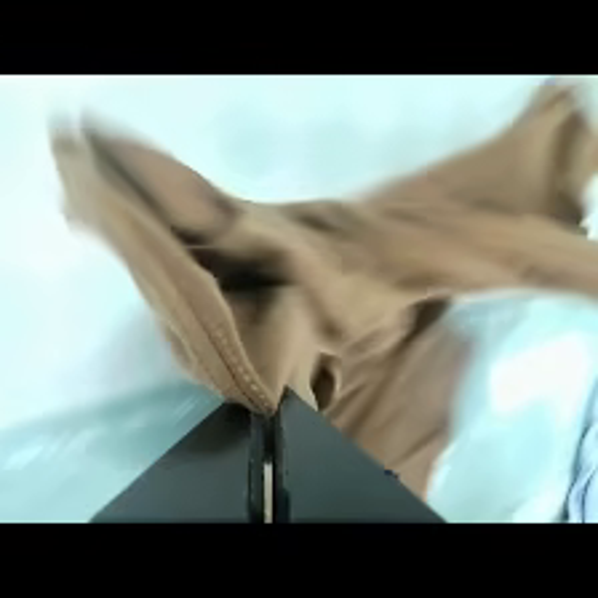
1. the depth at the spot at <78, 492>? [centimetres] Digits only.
38.1
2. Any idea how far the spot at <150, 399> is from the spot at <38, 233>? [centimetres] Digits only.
12.6
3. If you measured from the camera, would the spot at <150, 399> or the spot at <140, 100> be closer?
spot at <140, 100>
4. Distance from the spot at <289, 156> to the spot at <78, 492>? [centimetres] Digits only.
25.1
